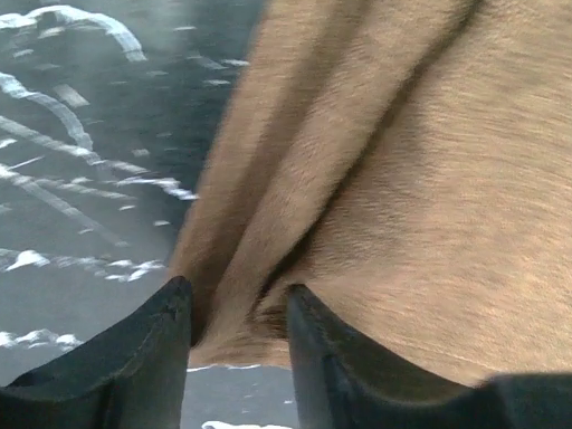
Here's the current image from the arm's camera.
(1) whats closer to the camera pixel (426, 226) or pixel (130, 94)
Solution: pixel (130, 94)
(2) How much distance separates the camera from pixel (387, 250)? Measure in centimeters.
Solution: 15.3 cm
(3) Estimate how far from the lens pixel (130, 5) is. Measure in centimeters.
Solution: 11.6 cm
(4) Estimate depth: pixel (199, 399). Measure in centimeters.
Solution: 18.7 cm
(5) How much distance separates the camera from pixel (417, 40)? Measure in centimeters.
Solution: 12.3 cm
(6) What's the distance from my viewpoint to pixel (110, 212)? Measure in centimeters.
Solution: 14.3 cm
(7) what is distance between pixel (387, 250) and pixel (130, 5)
Measure in centimeters.
Solution: 10.0 cm
(8) Taking depth into account, what's the distance between pixel (417, 40) and pixel (426, 226)? Measure in centimeters.
Solution: 5.5 cm
